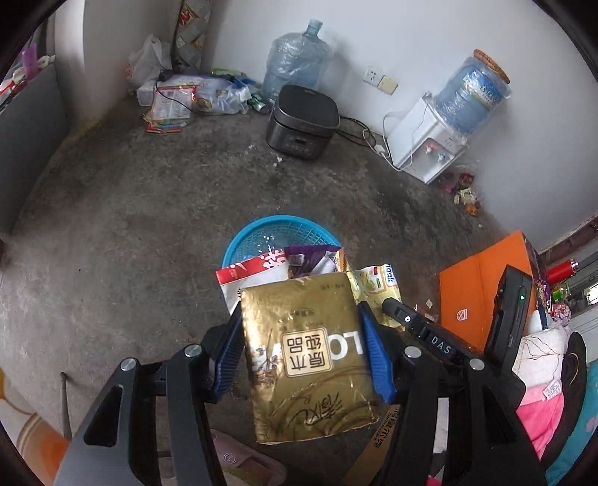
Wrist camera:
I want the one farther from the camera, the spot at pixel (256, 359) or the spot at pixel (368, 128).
the spot at pixel (368, 128)
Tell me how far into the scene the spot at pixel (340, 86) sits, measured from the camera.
37.9in
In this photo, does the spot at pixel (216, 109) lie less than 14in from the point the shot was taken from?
no
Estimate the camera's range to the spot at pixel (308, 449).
17.5in
